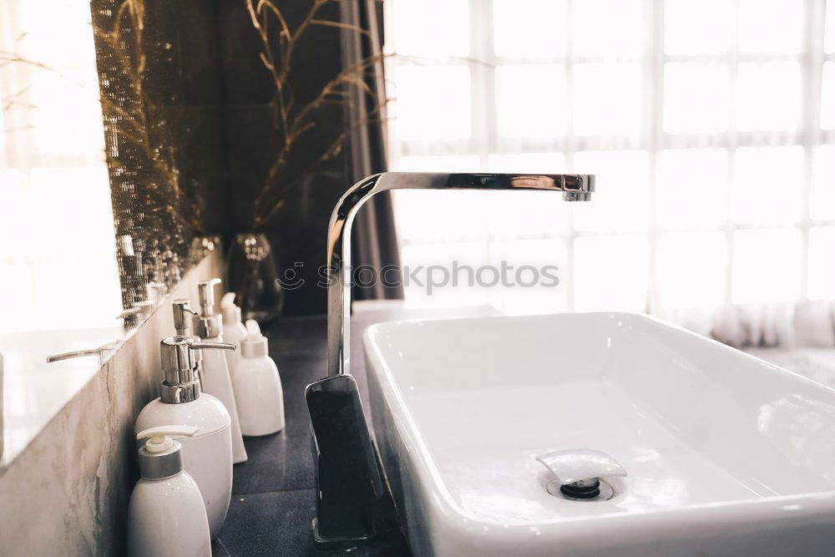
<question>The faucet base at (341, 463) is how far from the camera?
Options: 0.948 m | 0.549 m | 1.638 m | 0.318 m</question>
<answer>0.948 m</answer>
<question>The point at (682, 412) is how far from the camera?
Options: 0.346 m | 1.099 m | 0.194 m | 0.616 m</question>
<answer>1.099 m</answer>
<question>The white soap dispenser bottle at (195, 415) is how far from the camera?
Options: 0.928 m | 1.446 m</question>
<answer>0.928 m</answer>
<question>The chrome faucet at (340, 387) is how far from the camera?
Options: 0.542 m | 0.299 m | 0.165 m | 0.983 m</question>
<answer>0.983 m</answer>
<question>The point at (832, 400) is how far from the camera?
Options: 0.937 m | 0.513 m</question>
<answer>0.937 m</answer>
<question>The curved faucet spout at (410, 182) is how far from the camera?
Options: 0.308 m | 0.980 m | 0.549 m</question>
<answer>0.980 m</answer>
